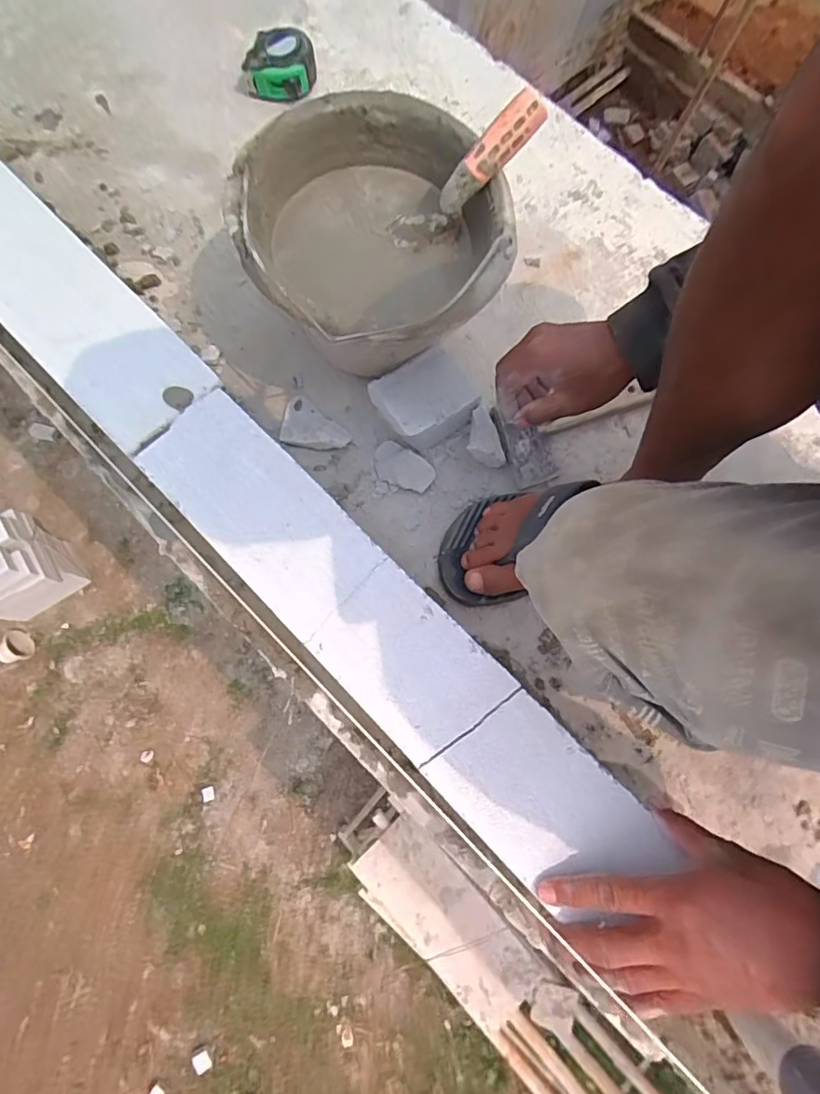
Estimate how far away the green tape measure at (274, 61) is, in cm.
66.6
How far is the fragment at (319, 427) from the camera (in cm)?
57.4
